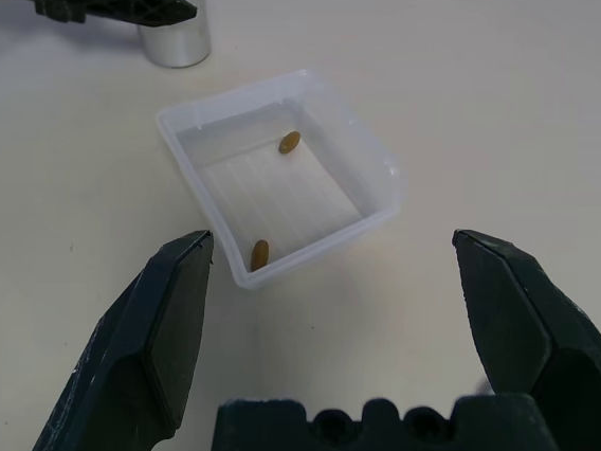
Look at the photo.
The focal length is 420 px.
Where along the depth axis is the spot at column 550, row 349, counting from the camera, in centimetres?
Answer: Estimated at 7.6 centimetres.
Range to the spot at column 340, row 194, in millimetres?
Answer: 266 millimetres or so.
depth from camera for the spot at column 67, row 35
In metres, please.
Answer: Looks like 0.347 metres.
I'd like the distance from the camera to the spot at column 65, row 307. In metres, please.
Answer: About 0.215 metres.
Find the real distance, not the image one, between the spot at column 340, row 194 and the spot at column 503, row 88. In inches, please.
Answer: It's about 7.5 inches.
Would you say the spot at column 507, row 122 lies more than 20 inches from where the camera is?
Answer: no
